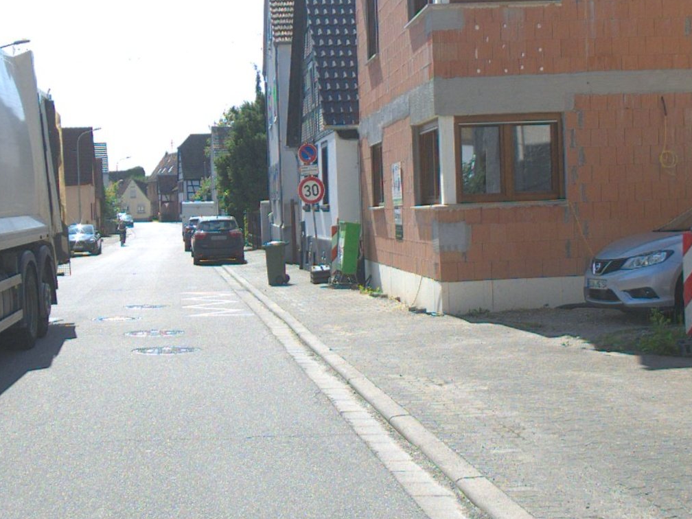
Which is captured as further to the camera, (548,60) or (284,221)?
(284,221)

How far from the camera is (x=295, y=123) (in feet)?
101

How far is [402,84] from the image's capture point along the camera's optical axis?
18.3 m

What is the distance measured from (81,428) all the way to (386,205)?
42.1 feet

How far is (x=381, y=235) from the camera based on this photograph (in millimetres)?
21491

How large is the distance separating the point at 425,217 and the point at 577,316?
3122 millimetres

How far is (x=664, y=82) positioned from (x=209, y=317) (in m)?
7.58

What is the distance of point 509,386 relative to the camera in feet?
31.9

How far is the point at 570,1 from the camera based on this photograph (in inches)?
632

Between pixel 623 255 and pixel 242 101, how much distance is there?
4092 cm

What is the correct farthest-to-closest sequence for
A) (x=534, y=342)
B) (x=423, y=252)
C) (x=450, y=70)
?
(x=423, y=252), (x=450, y=70), (x=534, y=342)

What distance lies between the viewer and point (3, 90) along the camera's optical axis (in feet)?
40.9

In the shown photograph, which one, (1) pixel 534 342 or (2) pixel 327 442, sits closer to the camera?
(2) pixel 327 442

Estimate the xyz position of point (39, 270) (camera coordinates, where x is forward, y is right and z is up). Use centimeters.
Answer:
(1419, -397, -14)

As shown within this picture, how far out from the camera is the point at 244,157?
170 feet

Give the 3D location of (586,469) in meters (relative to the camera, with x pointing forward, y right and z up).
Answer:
(6.80, 1.44, -1.20)

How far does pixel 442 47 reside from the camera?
1581cm

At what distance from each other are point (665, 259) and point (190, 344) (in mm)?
5744

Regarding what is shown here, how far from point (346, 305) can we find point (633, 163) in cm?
513

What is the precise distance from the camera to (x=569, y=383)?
32.0 ft

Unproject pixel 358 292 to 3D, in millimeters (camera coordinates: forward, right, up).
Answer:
(21719, 234, -609)

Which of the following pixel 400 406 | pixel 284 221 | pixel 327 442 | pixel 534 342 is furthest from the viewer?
pixel 284 221
